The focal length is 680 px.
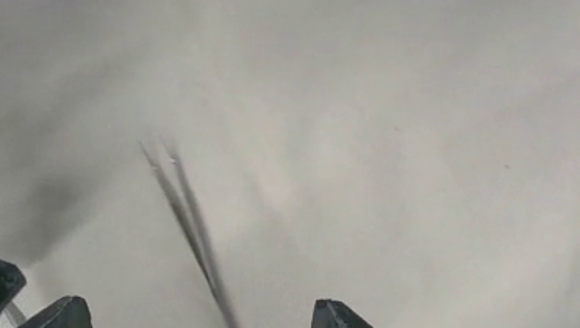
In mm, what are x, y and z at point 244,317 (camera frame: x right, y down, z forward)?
(-25, 83, 358)

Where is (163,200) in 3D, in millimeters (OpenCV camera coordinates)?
(-69, 20, 359)

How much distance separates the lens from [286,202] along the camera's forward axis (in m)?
0.358

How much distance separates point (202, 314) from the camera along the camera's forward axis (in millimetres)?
359

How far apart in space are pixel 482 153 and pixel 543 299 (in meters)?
0.081

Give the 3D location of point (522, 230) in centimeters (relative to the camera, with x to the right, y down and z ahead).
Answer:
(11.7, 3.4, 35.4)

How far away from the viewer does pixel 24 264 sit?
1.187 feet

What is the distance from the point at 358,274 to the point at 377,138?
0.233 ft

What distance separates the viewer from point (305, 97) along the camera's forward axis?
1.171ft

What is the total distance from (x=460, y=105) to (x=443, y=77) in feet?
0.054

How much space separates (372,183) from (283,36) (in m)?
0.088

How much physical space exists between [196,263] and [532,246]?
17.3 cm

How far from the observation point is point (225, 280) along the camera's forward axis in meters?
0.358

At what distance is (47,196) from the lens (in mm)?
361

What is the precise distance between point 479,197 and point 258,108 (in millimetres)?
121

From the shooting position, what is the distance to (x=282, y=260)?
358 millimetres

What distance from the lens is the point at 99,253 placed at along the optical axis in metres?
0.360

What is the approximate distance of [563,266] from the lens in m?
0.354
